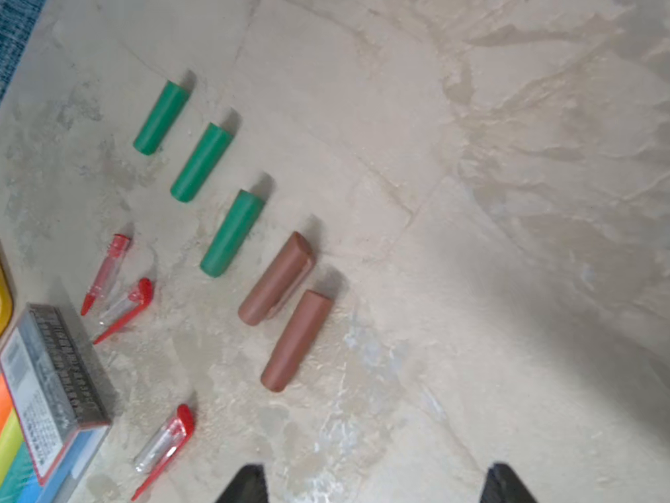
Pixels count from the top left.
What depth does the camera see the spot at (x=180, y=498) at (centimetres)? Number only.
22

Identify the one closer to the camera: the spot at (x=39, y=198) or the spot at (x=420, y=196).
spot at (x=420, y=196)

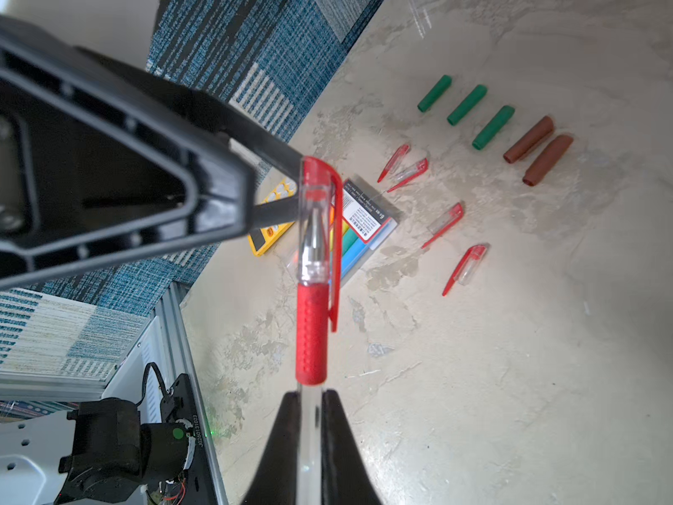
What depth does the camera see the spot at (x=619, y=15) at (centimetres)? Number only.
28

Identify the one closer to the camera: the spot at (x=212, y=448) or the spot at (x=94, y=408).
spot at (x=94, y=408)

